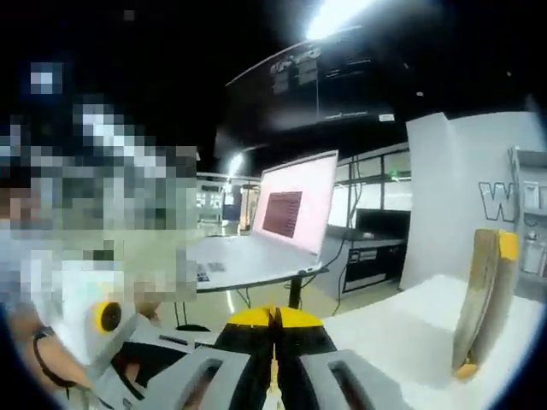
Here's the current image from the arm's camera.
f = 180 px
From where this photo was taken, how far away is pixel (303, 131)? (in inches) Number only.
15.6
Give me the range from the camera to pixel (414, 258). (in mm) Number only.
2020
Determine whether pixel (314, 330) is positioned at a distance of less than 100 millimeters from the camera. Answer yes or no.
Yes
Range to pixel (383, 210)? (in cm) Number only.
284.4
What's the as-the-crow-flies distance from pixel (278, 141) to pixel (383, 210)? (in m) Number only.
3.077
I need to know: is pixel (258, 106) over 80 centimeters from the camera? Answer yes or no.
No
